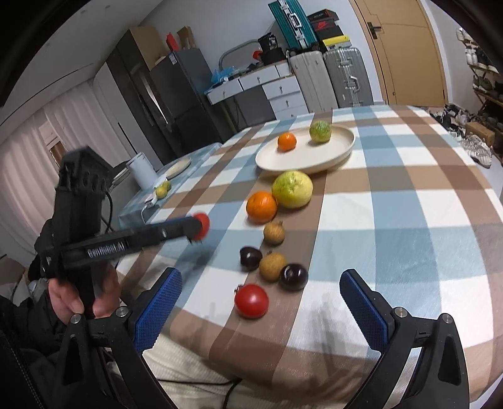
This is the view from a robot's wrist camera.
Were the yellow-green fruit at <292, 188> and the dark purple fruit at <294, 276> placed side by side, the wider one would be the yellow-green fruit.
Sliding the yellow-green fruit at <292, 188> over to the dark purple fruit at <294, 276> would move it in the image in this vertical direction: down.
